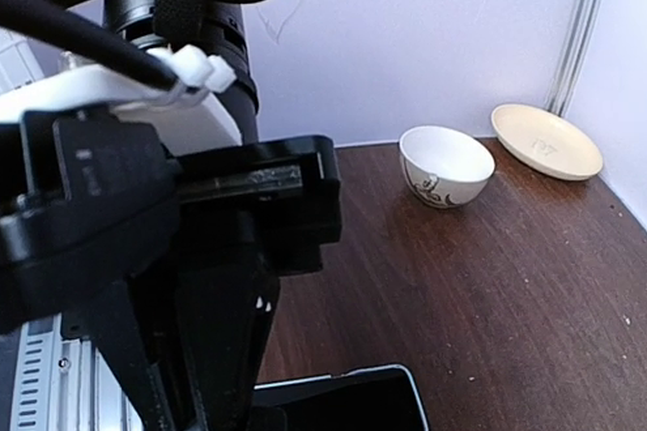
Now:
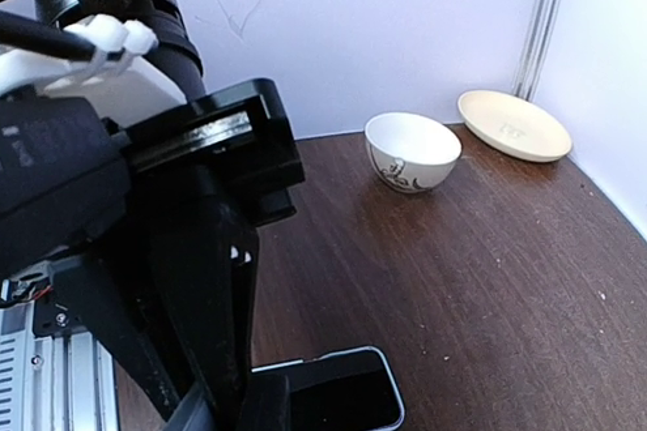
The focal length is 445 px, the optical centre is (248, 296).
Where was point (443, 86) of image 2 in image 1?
[477, 99]
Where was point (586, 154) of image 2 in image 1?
[616, 174]
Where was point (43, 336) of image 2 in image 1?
[71, 339]
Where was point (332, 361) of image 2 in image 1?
[360, 377]
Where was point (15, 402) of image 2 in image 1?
[40, 404]
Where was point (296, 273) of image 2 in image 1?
[326, 286]
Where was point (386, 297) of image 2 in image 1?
[415, 314]
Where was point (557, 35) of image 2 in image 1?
[592, 52]
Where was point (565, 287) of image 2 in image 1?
[591, 311]
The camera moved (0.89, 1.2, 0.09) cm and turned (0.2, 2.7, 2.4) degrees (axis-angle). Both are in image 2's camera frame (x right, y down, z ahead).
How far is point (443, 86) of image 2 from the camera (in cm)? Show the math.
In image 1: (477, 99)
Lens distortion: too large to triangulate
Estimated depth ~ 63.4 cm
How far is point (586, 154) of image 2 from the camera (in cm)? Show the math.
In image 1: (616, 174)
Lens distortion: too large to triangulate
Estimated depth ~ 55.5 cm
